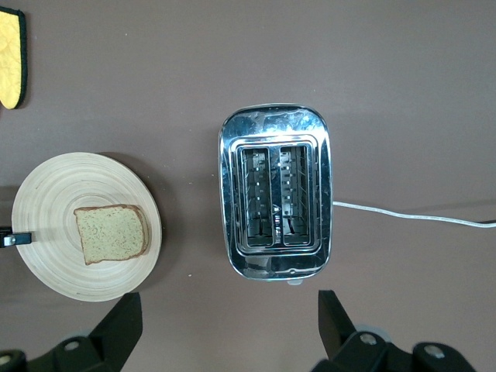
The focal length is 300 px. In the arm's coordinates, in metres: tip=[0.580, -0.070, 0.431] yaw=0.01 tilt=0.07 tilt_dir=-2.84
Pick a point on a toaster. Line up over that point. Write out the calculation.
Toaster: at (274, 193)
Spot straight below the gripper: (254, 200)
Gap right in the image ≈ 0.029 m
Gap up in the image ≈ 0.016 m
Image right, in the arm's axes = (cos(yaw), sin(yaw)) = (cos(0.01), sin(0.01)) = (1.000, 0.010)
Image up, in the arm's axes = (-sin(yaw), cos(yaw)) = (-0.010, 1.000)
Move = gap right * image right + gap up * image up = 0.029 * (1.000, 0.010) + 0.016 * (-0.010, 1.000) = (0.029, 0.016) m
New position = tip + move = (0.580, -0.070) + (0.029, 0.016) = (0.609, -0.054) m
Distance to move = sqrt(0.029^2 + 0.016^2) = 0.033 m
Lined up to begin with (within 0.02 m)? 0.033 >= 0.02, so no
